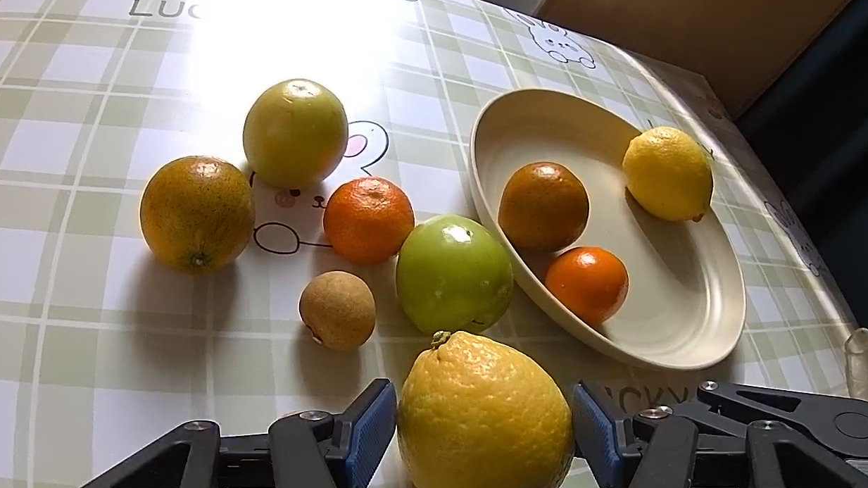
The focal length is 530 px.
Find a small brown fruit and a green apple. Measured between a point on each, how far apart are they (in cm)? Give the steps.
Small brown fruit: pixel (338, 311), depth ~ 17.2 cm
Green apple: pixel (454, 271), depth ~ 18.6 cm
Gap in the image plane ~ 4.1 cm
Depth gap = 18.6 - 17.2 = 1.4 cm
Total distance = sqrt(gap in the image plane**2 + depth gap**2) = sqrt(4.1**2 + 1.4**2) = 4.3 cm
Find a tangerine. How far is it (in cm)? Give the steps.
Location: (588, 285)
Edge pixels: (562, 253), (618, 309)
Apparent size = sqrt((618 - 562)**2 + (309 - 253)**2) = 79 px
Actual size ~ 3.5 cm
Depth = focal length * actual size / apparent size = 530 * 3.5 / 79 = 23.5 cm
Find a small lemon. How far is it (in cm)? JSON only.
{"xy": [669, 172], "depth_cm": 30.1}
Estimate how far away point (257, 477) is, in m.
0.09
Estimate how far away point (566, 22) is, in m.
0.62
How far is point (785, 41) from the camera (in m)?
0.56
